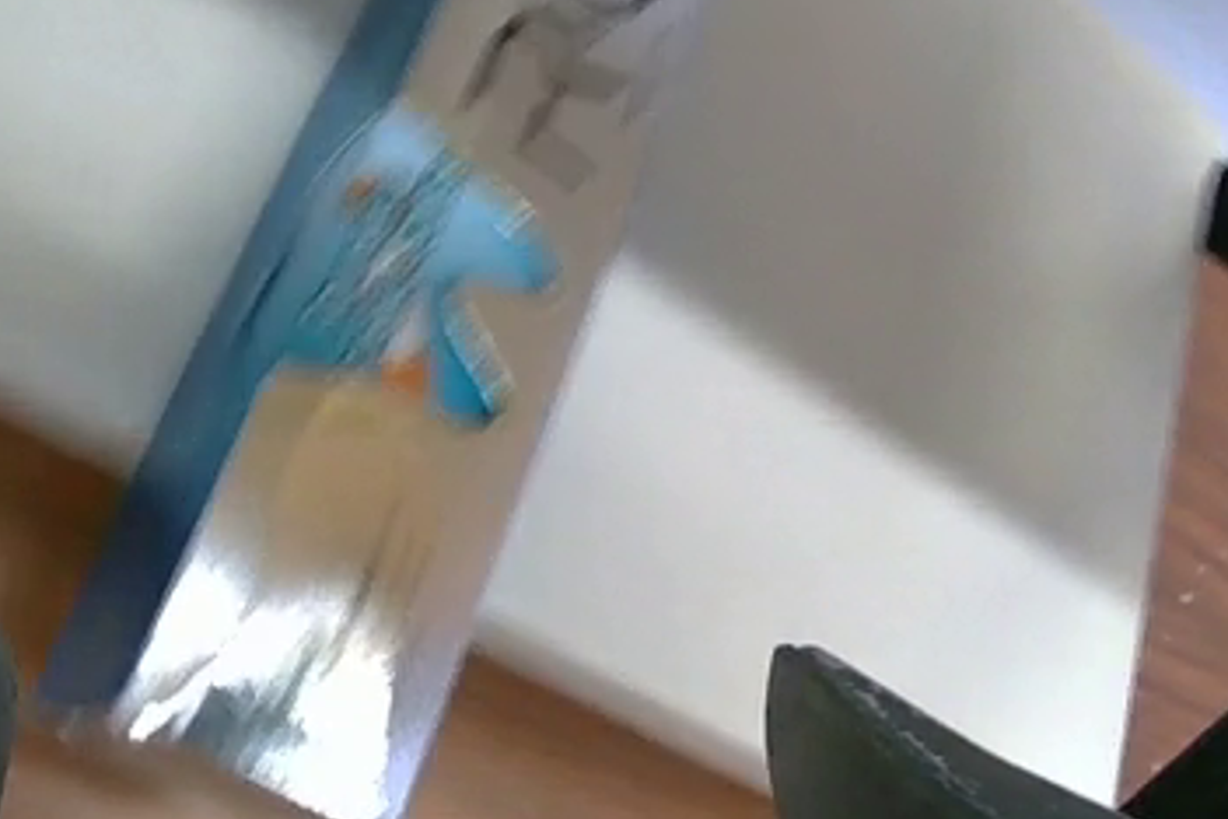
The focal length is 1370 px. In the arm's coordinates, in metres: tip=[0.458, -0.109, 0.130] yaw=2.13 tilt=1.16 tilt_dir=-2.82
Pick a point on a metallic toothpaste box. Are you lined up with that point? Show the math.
Metallic toothpaste box: pixel (285, 586)
Going straight down, the gripper lands at: (238, 710)
Offset right in the picture ≈ 0.006 m
Offset up in the picture ≈ 0.017 m
Picture right, in the arm's axes = (cos(yaw), sin(yaw)) = (cos(2.13), sin(2.13)) = (-0.531, 0.848)
Picture up, in the arm's axes = (-sin(yaw), cos(yaw)) = (-0.848, -0.531)
Move = offset right × picture right + offset up × picture up = 0.006 × (-0.531, 0.848) + 0.017 × (-0.848, -0.531) = (-0.018, -0.004) m
New position = tip + move = (0.458, -0.109) + (-0.018, -0.004) = (0.440, -0.113) m
Distance to move = √((-0.018)² + (-0.004)²) = 0.018 m
Lined up (within 0.02 m)? 0.018 < 0.02, so yes
